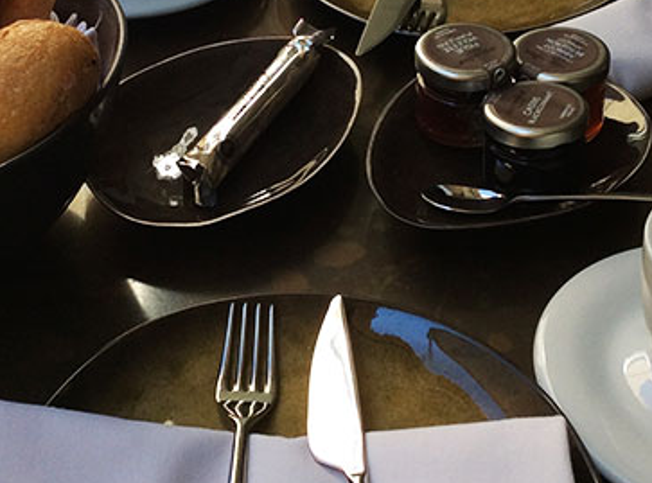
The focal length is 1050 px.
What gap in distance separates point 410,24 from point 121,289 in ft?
1.03

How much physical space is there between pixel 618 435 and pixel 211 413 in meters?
0.18

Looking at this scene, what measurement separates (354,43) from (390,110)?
12cm

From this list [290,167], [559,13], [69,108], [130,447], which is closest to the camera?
[130,447]

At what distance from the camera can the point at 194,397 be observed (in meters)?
0.49

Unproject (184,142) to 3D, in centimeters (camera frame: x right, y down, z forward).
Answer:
(-9, -6, 67)

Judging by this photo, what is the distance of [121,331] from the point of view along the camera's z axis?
553 millimetres

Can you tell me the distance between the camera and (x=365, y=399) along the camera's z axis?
1.59 ft

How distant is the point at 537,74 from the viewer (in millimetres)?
653

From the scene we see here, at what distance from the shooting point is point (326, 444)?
0.45 meters

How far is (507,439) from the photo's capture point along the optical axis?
44cm

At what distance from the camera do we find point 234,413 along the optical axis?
476 millimetres

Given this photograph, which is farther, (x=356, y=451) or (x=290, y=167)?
(x=290, y=167)

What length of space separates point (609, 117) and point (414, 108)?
0.12 metres

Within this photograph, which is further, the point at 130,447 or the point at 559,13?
the point at 559,13

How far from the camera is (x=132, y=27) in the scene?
0.80 metres

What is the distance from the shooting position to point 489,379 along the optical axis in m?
0.48

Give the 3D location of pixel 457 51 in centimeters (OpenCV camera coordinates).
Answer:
(8, -12, 66)

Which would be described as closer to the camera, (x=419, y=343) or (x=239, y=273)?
(x=419, y=343)

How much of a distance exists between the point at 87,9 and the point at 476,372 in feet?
1.07

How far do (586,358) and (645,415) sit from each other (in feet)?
0.13

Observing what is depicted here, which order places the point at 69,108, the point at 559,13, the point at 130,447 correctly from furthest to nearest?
the point at 559,13, the point at 69,108, the point at 130,447

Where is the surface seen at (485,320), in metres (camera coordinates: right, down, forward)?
(0.08, 0.04, 0.56)
